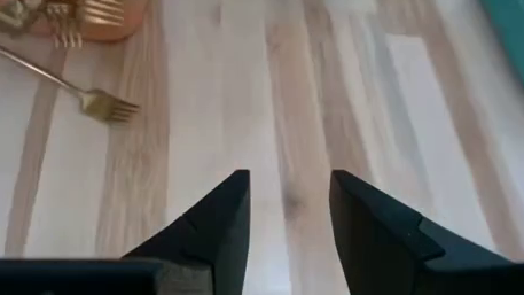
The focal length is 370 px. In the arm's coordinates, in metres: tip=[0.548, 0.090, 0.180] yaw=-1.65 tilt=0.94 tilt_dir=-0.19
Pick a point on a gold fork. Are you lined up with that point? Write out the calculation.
Gold fork: pixel (103, 107)
Going straight down, the gripper lands at: (237, 285)
Gap right in the picture ≈ -0.114 m
Gap up in the picture ≈ 0.128 m
Picture right, in the arm's axes = (cos(yaw), sin(yaw)) = (cos(-1.65), sin(-1.65)) = (-0.079, -0.997)
Picture up, in the arm's axes = (-sin(yaw), cos(yaw)) = (0.997, -0.079)
Move = gap right × picture right + gap up × picture up = -0.114 × (-0.079, -0.997) + 0.128 × (0.997, -0.079) = (0.137, 0.104) m
Target = tip + move = (0.548, 0.090) + (0.137, 0.104) = (0.685, 0.194) m
Distance to move = √(0.137² + 0.104²) = 0.172 m
Lined up (within 0.02 m)? 0.172 ≥ 0.02, so no
